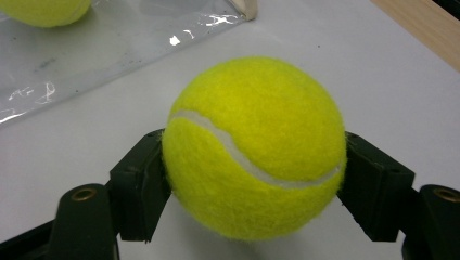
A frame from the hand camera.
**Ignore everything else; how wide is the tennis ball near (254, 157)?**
5 cm

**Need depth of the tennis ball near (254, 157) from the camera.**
6 cm

